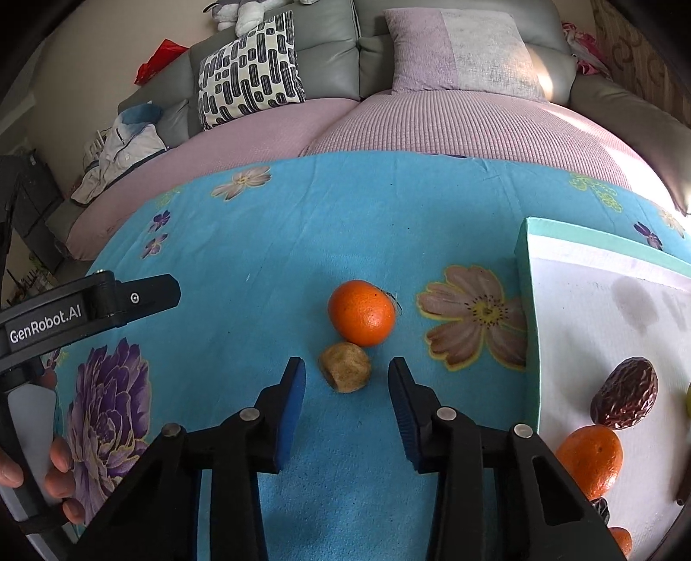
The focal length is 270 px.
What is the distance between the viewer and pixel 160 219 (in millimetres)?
303

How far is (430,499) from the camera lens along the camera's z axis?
8.6 cm

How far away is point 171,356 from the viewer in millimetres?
160

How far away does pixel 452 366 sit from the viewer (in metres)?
0.12

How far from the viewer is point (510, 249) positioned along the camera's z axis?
0.16 m

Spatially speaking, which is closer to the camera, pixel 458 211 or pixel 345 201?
pixel 458 211

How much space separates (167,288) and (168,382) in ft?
0.24

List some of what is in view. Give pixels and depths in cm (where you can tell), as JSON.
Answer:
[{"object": "small brown walnut-like fruit", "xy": [346, 367], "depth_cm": 11.7}, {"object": "dark date", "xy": [626, 399]}, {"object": "blue flowered cloth", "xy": [268, 242], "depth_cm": 21.2}, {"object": "teal-rimmed white tray", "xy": [528, 311], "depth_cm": 10.8}, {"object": "orange tangerine", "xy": [361, 313], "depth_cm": 12.4}]

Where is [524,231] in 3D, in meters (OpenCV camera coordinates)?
(0.105, -0.038, 0.126)

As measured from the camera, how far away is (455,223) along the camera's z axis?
7.19 inches

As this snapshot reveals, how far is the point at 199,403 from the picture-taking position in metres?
0.13

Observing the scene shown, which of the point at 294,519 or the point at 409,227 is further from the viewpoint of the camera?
the point at 409,227

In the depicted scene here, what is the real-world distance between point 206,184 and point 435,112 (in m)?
0.38

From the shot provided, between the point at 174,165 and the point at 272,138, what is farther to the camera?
the point at 174,165

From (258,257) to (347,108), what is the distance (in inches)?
26.02

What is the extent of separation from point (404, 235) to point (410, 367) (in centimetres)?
9.9

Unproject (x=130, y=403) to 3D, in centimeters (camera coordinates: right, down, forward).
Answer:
(-16.1, 8.1, 13.9)

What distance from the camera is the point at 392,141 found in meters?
0.32
